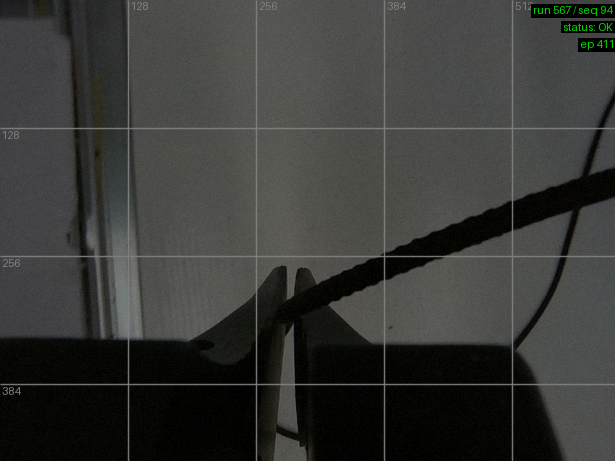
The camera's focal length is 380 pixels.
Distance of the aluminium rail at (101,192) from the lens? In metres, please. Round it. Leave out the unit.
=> 0.28
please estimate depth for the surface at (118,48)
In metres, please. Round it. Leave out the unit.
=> 0.29
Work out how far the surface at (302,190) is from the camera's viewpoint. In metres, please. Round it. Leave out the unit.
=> 0.29
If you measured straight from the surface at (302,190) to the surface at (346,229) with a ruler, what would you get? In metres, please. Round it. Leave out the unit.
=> 0.05
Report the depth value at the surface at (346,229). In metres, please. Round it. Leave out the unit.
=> 0.30
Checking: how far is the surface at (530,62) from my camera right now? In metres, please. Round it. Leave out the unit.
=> 0.31
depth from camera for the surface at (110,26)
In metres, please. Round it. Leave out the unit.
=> 0.29
